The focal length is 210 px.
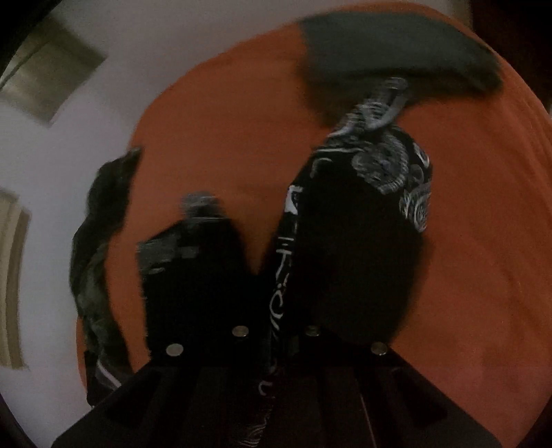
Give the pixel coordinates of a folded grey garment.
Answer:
(397, 52)

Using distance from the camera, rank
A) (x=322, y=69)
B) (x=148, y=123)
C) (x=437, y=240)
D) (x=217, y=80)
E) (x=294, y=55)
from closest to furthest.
(x=437, y=240), (x=322, y=69), (x=294, y=55), (x=217, y=80), (x=148, y=123)

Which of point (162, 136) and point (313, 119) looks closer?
point (313, 119)

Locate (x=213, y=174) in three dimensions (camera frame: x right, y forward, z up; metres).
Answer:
(-0.106, 0.345, 0.097)

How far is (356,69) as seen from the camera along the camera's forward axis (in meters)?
0.219

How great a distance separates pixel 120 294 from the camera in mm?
393

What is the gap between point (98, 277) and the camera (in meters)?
0.463

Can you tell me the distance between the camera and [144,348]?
309 millimetres

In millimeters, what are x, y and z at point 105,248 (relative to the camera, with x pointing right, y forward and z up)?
(-516, 489, -54)

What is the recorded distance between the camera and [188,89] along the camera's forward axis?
55.0 centimetres

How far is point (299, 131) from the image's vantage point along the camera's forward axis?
28.7 cm

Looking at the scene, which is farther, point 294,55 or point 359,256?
point 294,55

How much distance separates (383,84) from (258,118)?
22.1 cm

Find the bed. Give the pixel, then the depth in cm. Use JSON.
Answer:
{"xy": [224, 121], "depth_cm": 38.4}

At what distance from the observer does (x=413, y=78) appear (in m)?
0.199

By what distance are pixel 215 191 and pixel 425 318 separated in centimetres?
33.6

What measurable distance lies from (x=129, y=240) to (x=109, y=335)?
0.254m

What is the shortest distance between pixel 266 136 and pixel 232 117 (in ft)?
0.397

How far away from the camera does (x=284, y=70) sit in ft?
1.161
